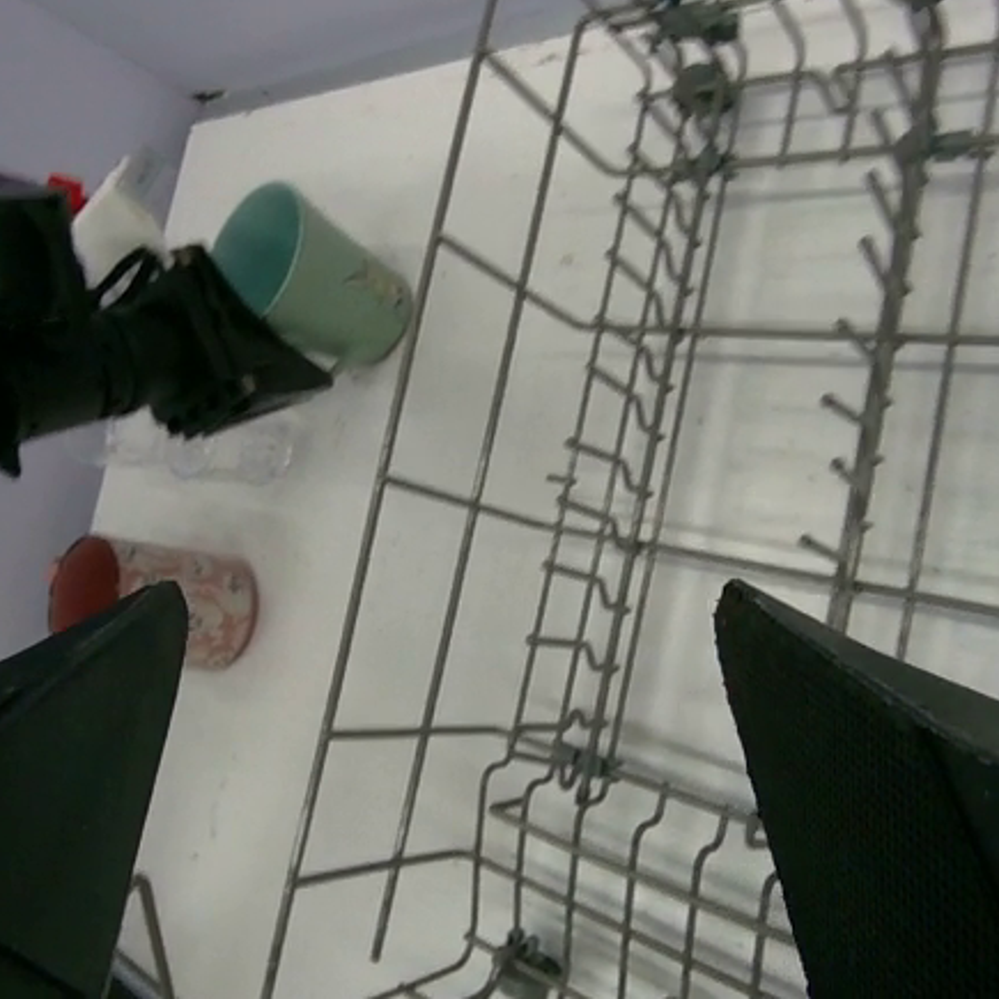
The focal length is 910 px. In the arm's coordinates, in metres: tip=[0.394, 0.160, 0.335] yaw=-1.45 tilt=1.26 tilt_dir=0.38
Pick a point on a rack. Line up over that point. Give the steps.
Rack: at (779, 426)
Where the gripper would land: (910, 671)
Error right in the picture ~ -0.045 m
Error up in the picture ~ 0.122 m
Picture right, in the arm's axes = (cos(yaw), sin(yaw)) = (cos(-1.45), sin(-1.45)) = (0.121, -0.993)
Picture up, in the arm's axes = (-sin(yaw), cos(yaw)) = (0.993, 0.121)
Move = error right * picture right + error up * picture up = -0.045 * (0.121, -0.993) + 0.122 * (0.993, 0.121) = (0.116, 0.059) m
Target = tip + move = (0.394, 0.160) + (0.116, 0.059) = (0.510, 0.219) m
Distance to move = sqrt(0.116**2 + 0.059**2) = 0.130 m
Already lined up (within 0.02 m)? 0.130 >= 0.02, so no
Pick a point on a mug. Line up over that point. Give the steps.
Mug: at (313, 279)
Where the gripper would land: (910, 671)
Error right in the picture ~ -0.276 m
Error up in the picture ~ 0.236 m
Picture right, in the arm's axes = (cos(yaw), sin(yaw)) = (cos(-1.45), sin(-1.45)) = (0.121, -0.993)
Picture up, in the arm's axes = (-sin(yaw), cos(yaw)) = (0.993, 0.121)
Move = error right * picture right + error up * picture up = -0.276 * (0.121, -0.993) + 0.236 * (0.993, 0.121) = (0.201, 0.303) m
Target = tip + move = (0.394, 0.160) + (0.201, 0.303) = (0.595, 0.463) m
Distance to move = sqrt(0.201**2 + 0.303**2) = 0.364 m
Already lined up (within 0.02 m)? 0.364 >= 0.02, so no
